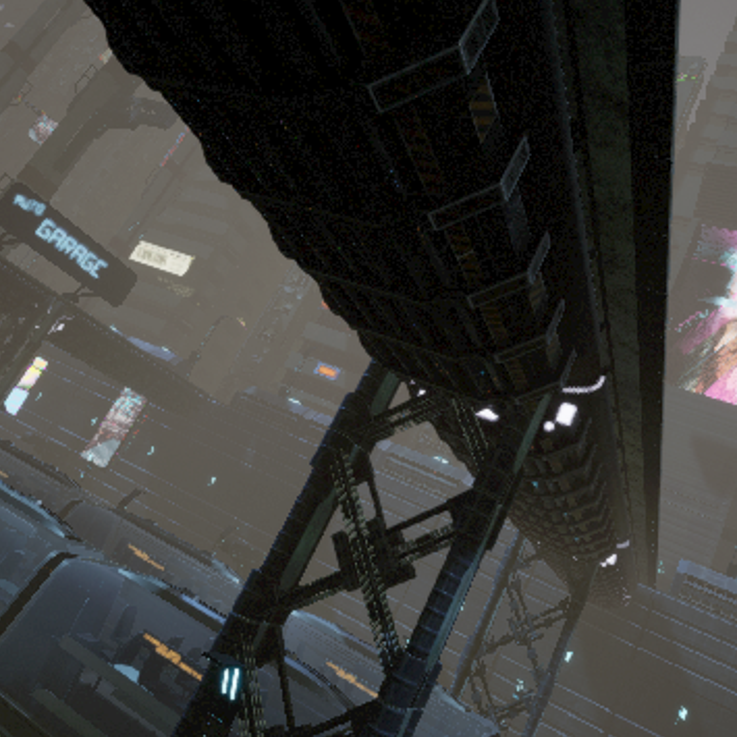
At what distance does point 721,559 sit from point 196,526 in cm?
3498

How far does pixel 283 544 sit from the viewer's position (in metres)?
10.2

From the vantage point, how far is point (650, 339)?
9.39 metres

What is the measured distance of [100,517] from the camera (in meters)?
26.0

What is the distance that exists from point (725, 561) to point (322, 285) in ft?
148

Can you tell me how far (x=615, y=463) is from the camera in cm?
1407

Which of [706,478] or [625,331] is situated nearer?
[625,331]

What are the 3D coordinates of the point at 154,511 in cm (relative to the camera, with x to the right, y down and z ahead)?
(-1348, 921, 4492)

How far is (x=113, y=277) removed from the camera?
35.7 metres

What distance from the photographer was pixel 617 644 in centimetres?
3120

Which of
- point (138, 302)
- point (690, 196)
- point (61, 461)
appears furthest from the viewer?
point (138, 302)

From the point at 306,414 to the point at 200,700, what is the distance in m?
35.1

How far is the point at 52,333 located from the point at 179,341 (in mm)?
33392

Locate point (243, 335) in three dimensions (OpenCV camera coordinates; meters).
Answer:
(-13.79, -3.81, 78.25)

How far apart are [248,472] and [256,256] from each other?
124 ft

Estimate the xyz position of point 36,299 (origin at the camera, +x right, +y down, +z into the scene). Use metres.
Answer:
(-16.24, -3.42, 35.43)

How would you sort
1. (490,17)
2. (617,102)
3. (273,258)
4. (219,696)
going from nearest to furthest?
(490,17) < (617,102) < (219,696) < (273,258)

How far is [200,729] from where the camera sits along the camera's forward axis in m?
9.29

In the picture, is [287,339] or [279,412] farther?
[287,339]

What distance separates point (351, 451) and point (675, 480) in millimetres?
39576

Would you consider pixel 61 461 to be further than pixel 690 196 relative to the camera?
No

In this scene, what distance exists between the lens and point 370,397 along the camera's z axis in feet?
35.7

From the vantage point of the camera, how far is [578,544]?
695 inches
